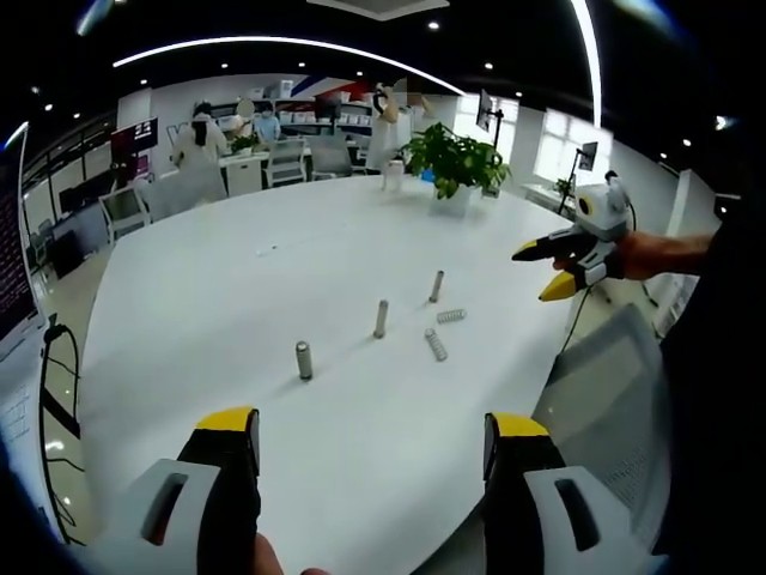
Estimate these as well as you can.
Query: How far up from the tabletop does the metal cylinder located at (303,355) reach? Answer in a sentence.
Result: I'd say 0.056 m.
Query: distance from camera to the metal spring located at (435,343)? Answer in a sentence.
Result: The metal spring located at (435,343) sits about 0.352 m away.
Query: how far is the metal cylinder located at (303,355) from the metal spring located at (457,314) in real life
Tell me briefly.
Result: Somewhere around 0.258 m.
